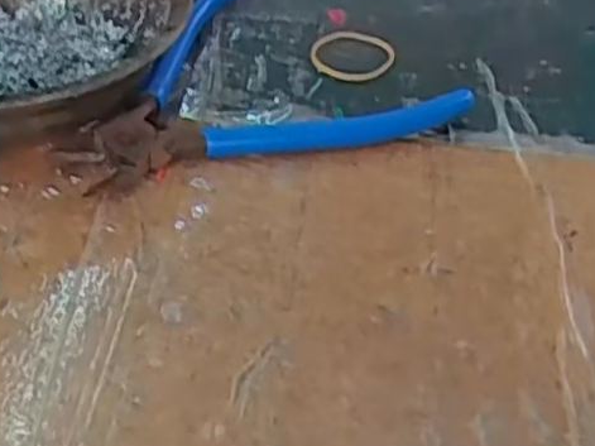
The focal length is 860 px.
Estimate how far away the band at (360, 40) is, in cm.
35.7
